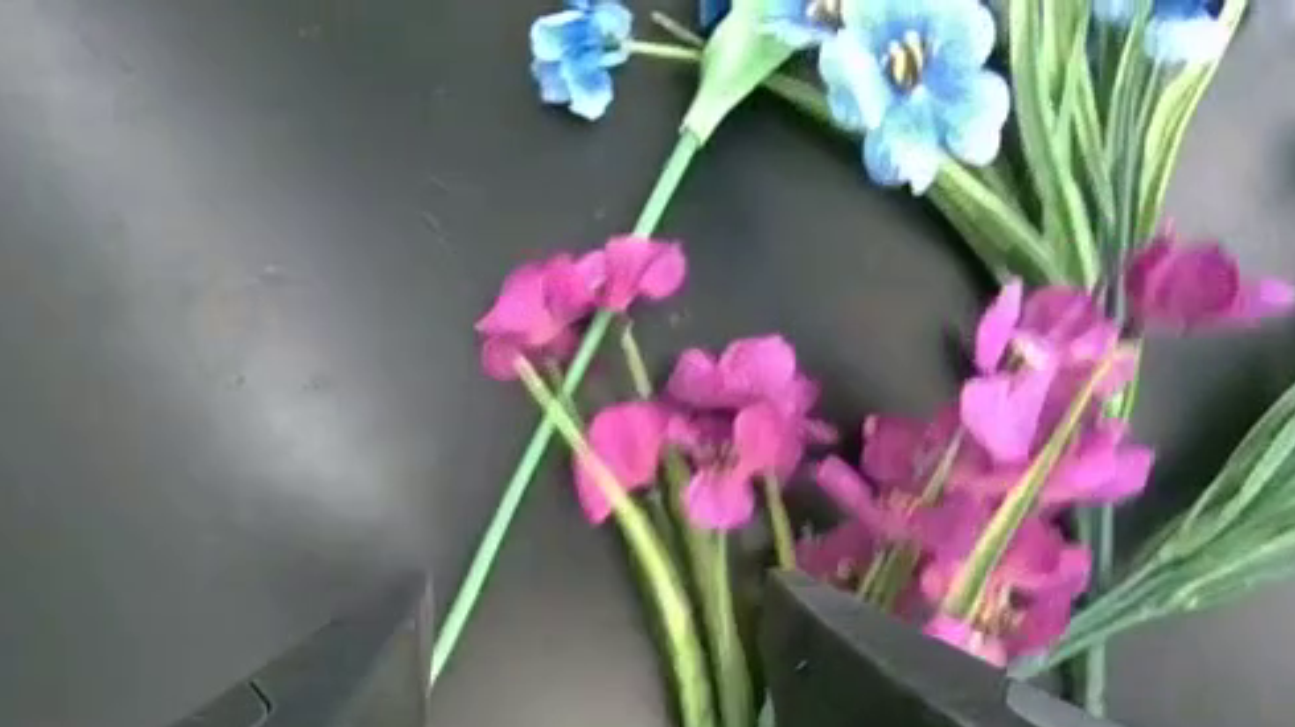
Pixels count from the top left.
**Ignore everything else; how wide is the magenta blossom at (1190,289) (centimeters)? Number only.**
2.1

**Work out how far the thin green stem at (463,606) is from the camera's viewpoint. [centimeters] Number only.**
21.3

**The thin green stem at (463,606) and the magenta blossom at (1190,289): distance (centimeters)? Number only.**
19.6

